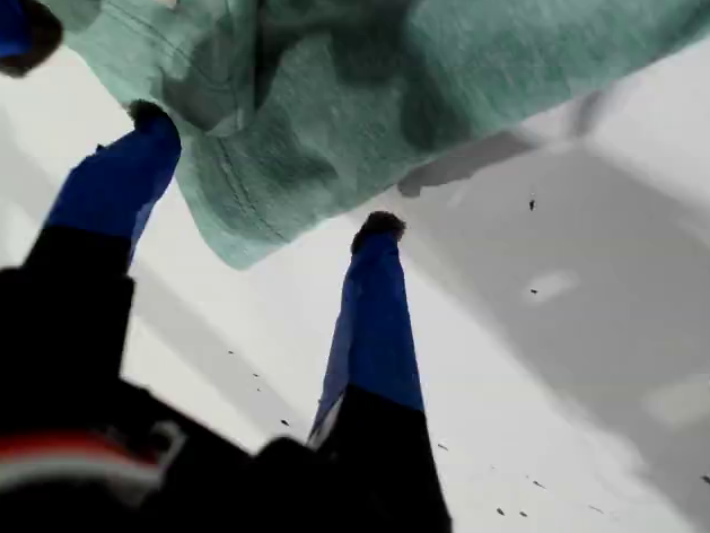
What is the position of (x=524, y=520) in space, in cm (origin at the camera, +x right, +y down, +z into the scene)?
(6.9, 10.4, 22.9)

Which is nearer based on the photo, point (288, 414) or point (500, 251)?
point (500, 251)

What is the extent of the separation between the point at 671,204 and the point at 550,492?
0.432ft

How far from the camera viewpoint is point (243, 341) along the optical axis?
0.226 m

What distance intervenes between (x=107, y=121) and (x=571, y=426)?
0.183 meters

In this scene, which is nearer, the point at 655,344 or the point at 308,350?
the point at 655,344

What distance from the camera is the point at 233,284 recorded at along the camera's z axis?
8.03 inches

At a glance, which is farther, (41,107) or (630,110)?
(41,107)

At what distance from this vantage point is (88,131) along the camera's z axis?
0.620ft

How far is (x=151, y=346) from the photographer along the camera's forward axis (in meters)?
0.251

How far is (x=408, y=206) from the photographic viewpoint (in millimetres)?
152

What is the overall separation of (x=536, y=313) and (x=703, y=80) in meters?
0.072

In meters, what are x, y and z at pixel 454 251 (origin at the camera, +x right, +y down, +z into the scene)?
(0.028, -0.004, 0.155)

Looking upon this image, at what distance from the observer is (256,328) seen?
217mm

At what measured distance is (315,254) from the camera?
0.182 m

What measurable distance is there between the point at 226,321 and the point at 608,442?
0.471 feet

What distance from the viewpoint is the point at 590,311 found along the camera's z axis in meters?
0.151

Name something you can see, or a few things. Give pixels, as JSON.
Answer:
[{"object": "tshirt", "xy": [334, 120]}]
